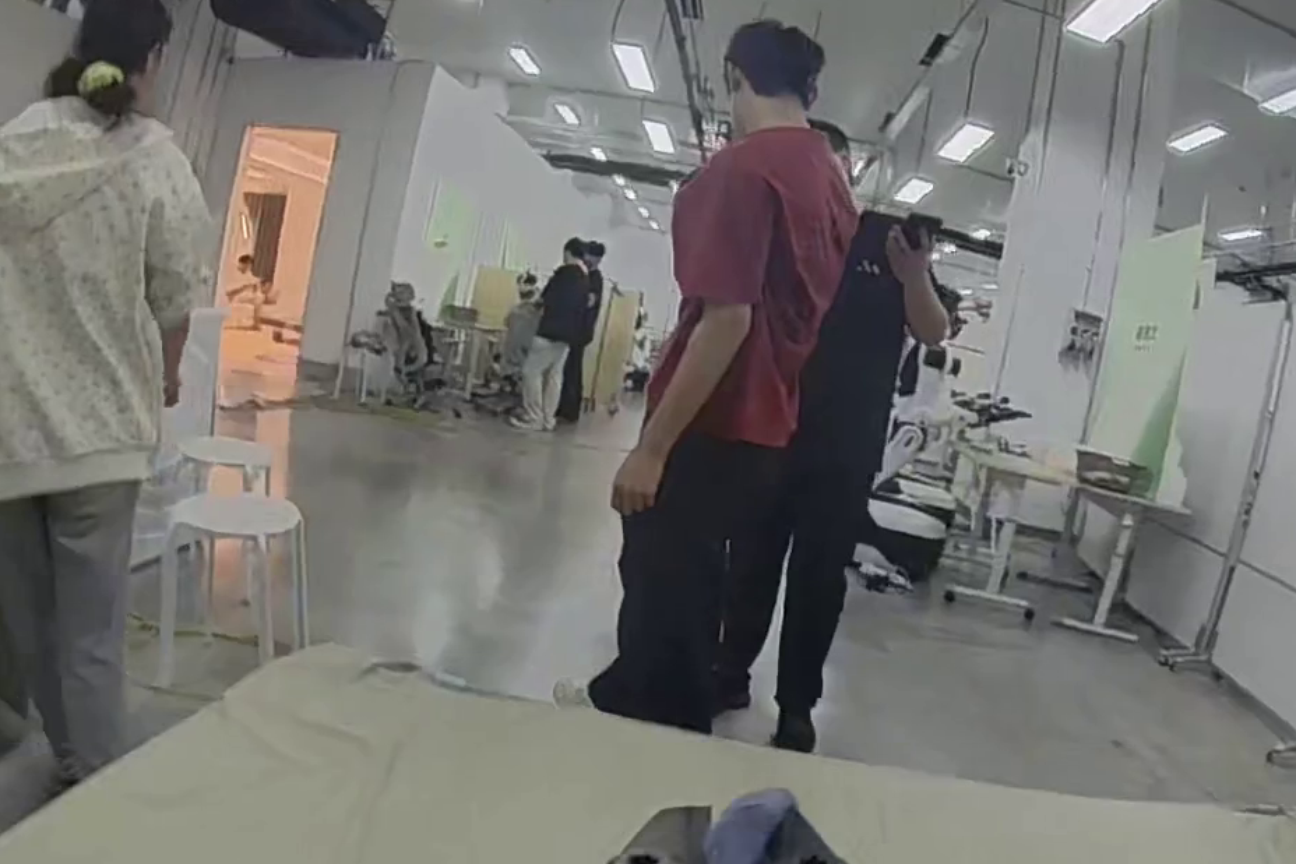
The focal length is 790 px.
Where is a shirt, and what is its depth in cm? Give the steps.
Location: (764, 218)
Edges: (675, 261), (831, 299)
Apparent span = sqrt((831 - 675)^2 + (299 - 261)^2) = 161 px
True span: about 29.1 cm
Depth = focal length * true span / apparent span = 790 * 29.1 / 161 = 142.8 cm
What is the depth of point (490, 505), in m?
4.164
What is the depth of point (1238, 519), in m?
3.251
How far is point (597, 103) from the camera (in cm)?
776.7
